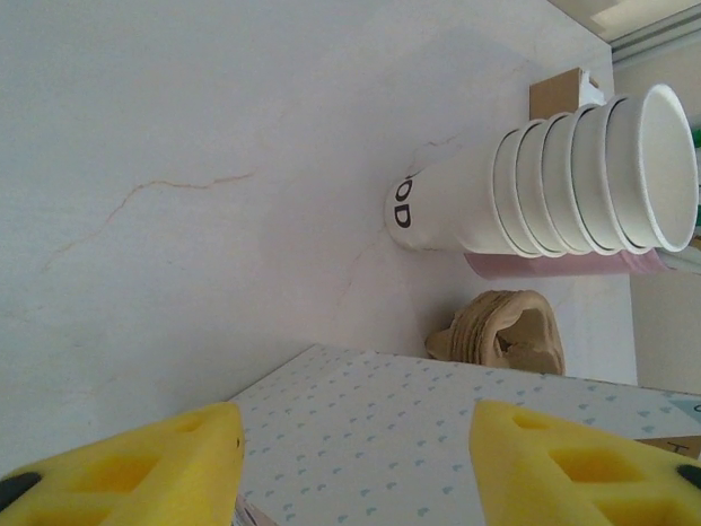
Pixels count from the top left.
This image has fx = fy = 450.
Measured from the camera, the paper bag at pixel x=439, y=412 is 0.178 m away.
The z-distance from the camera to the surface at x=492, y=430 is 0.080 m.
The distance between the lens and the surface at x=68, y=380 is 0.218 m.
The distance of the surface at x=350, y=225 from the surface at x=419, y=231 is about 0.052 m.
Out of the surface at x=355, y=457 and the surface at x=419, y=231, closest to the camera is the surface at x=355, y=457.
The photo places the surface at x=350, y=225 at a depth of 0.337 m.
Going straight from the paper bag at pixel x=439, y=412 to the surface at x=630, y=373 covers 0.619 m.
